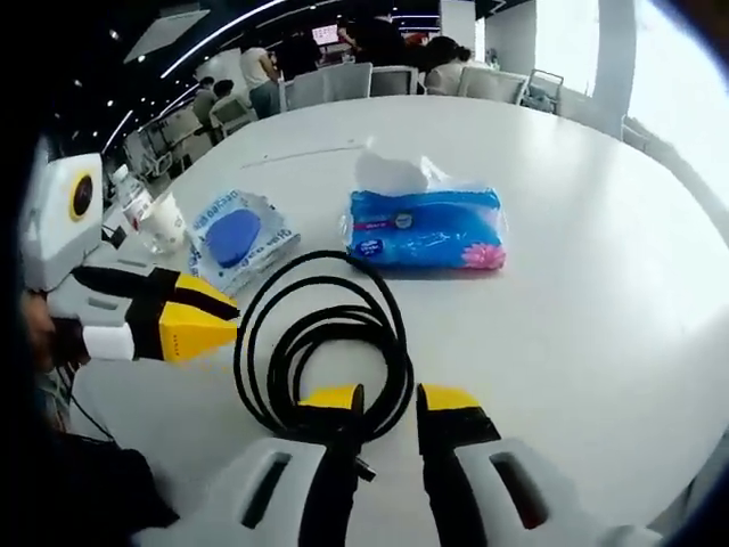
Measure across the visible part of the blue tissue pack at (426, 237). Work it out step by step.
Physical span ~ 6.5 cm
Opposite edges: (426, 190), (426, 268)
Span in pixels = 268 - 190 = 78 px
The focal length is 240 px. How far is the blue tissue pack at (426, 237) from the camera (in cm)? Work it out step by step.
Depth = focal length * physical span / span in pixels = 240 * 6.5 / 78 = 20.0 cm
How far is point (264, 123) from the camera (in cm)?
77.1
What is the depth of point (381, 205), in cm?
20.4
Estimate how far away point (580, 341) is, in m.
0.151
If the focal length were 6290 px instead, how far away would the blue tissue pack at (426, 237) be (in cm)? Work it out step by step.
Depth = focal length * physical span / span in pixels = 6290 * 6.5 / 78 = 524.2 cm
